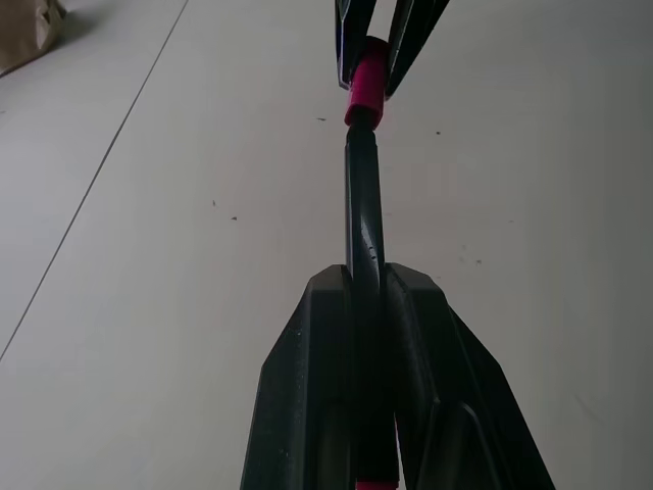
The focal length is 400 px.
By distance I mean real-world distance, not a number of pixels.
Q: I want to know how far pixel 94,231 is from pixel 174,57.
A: 16.2 cm.
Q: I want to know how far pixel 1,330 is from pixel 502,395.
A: 25.4 cm.
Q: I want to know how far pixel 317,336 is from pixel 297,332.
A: 0.5 cm.
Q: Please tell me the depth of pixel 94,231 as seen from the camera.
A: 23.6 cm.
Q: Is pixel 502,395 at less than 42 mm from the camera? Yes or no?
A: No.
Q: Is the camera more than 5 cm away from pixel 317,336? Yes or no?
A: Yes.
